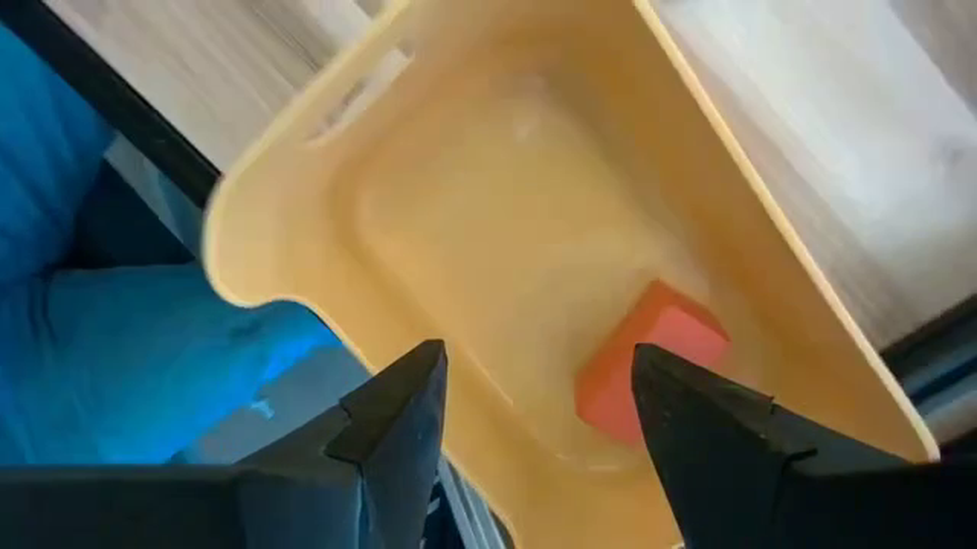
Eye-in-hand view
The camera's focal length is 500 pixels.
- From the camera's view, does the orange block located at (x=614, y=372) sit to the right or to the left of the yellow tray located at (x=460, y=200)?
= right
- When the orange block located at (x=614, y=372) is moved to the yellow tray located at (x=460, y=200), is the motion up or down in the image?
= up
